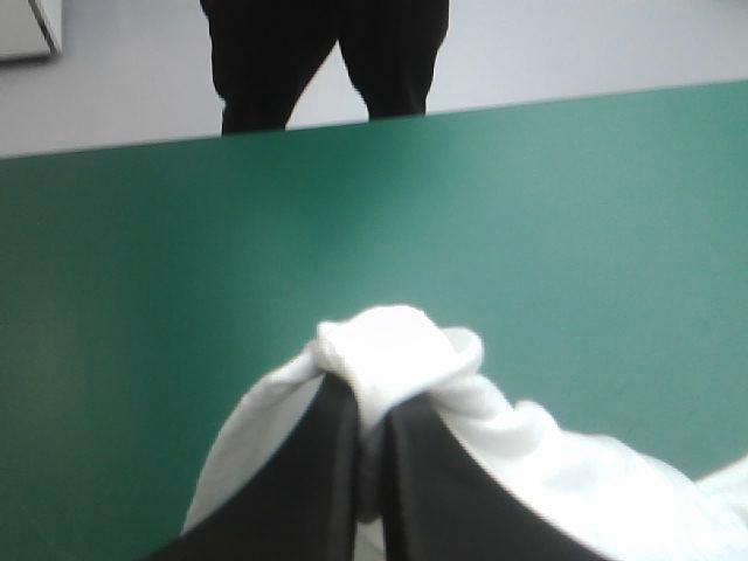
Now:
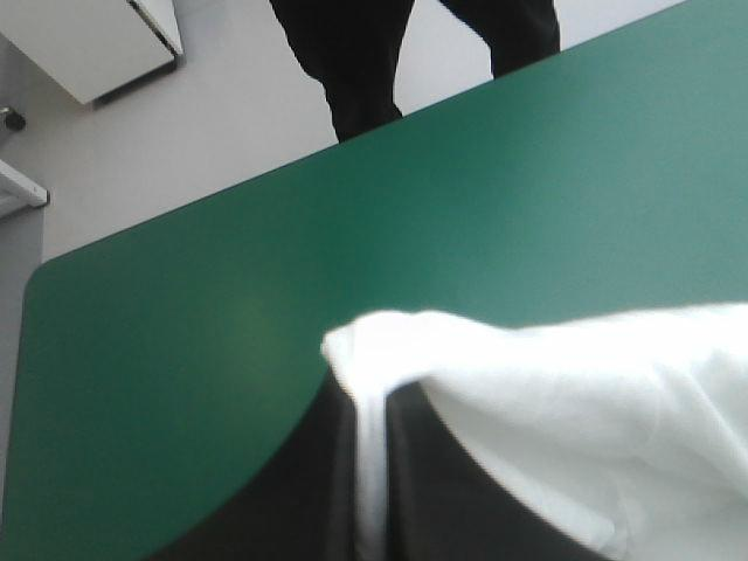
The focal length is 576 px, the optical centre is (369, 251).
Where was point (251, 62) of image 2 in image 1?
[133, 78]
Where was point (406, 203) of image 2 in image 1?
[315, 189]
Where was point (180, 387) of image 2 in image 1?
[83, 292]
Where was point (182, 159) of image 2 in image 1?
[33, 148]
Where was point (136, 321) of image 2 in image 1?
[41, 233]
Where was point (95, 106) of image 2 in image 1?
out of view
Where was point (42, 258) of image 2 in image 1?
out of view
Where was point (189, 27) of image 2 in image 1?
[72, 29]
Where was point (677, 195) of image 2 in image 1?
[507, 222]
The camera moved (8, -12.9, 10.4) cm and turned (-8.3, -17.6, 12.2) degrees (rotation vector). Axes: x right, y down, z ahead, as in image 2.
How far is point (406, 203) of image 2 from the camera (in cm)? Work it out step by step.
Same point in image 1: (315, 189)
Lens distortion: small
Without the rotation = (315, 189) rotated by (8.3, 17.6, -12.2) degrees = (472, 95)
Parallax in y = 95 - 203 = -108 px
Pixels from centre = 95 - 251 = -156 px
Depth = (focal length * move down - pixels from centre * move ahead) / parallax = (576 * (-12.9) - (-156) * 10.4) / (-108) = (-7430.4 - (-1622.4)) / (-108) = -5808 / (-108) = 53.8 cm
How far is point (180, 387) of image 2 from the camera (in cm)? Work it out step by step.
Same point in image 1: (83, 292)
Lens distortion: small
Without the rotation = (83, 292) rotated by (8.3, 17.6, -12.2) degrees = (285, 245)
Parallax in y = 245 - 387 = -142 px
Pixels from centre = 245 - 251 = -6 px
Depth = (focal length * move down - pixels from centre * move ahead) / parallax = (576 * (-12.9) - (-6) * 10.4) / (-142) = (-7430.4 - (-62.4)) / (-142) = -7368 / (-142) = 51.9 cm
